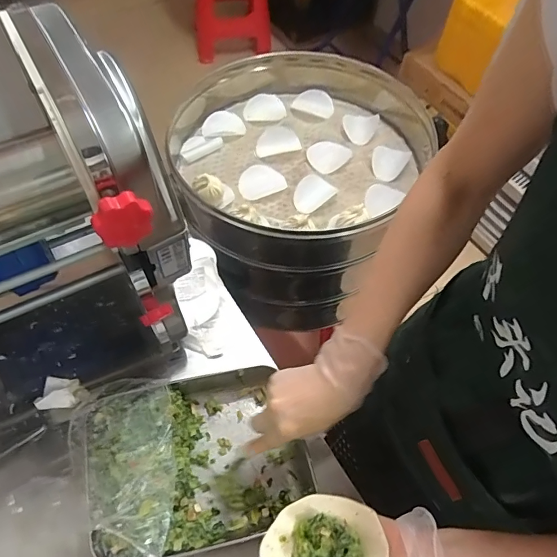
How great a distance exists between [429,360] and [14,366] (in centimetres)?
54.6

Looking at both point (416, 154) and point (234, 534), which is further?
point (416, 154)

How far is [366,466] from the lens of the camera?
59.4 centimetres

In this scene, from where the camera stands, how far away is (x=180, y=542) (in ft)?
1.406

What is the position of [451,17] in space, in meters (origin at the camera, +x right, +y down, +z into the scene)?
(0.550, -0.820, 1.564)

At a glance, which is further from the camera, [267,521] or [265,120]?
[265,120]

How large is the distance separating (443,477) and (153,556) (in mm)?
312

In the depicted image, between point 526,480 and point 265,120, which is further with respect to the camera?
point 265,120

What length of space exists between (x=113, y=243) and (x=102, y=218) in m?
0.025

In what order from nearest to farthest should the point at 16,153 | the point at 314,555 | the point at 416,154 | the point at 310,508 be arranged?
the point at 16,153
the point at 314,555
the point at 310,508
the point at 416,154

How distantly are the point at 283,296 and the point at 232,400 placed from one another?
0.369 m

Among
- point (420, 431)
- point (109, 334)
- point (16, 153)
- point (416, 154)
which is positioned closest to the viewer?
point (16, 153)

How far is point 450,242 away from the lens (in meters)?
0.431

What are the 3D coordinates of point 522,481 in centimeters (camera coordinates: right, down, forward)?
(20.6, 17.4, 36.2)

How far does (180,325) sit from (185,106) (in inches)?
22.74

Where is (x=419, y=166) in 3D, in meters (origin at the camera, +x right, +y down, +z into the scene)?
(0.285, -0.220, 0.950)

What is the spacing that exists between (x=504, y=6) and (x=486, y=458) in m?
1.722

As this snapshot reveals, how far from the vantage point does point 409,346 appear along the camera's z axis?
1.682ft

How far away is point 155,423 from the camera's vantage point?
1.618 feet

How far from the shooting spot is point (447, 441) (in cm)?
42.0

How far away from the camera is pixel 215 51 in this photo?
2.320 meters

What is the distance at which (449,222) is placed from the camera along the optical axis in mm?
423

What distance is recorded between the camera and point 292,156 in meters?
0.968
